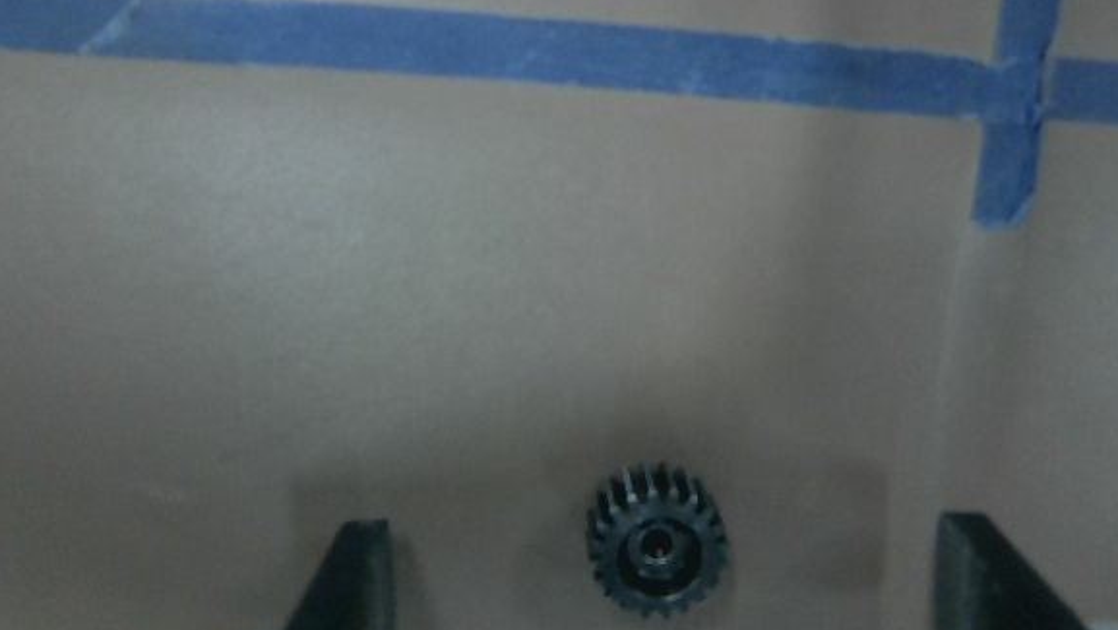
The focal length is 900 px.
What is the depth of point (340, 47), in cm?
13.6
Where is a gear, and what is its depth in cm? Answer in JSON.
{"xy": [653, 522], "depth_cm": 14.2}
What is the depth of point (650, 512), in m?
0.142
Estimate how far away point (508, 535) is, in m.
0.147
